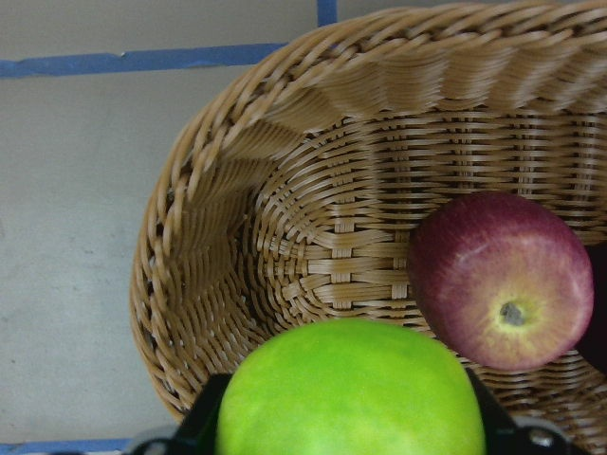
Input: Give me the range from the camera to the spot at (341, 65).
Output: 16.3 cm.
Input: Give me the range from the camera to the spot at (260, 366).
Output: 12.7 cm.
Input: Give me the range from the camera to the spot at (36, 247).
Output: 25.5 cm.
Input: Give me the range from the camera to the spot at (134, 62).
Output: 22.8 cm.
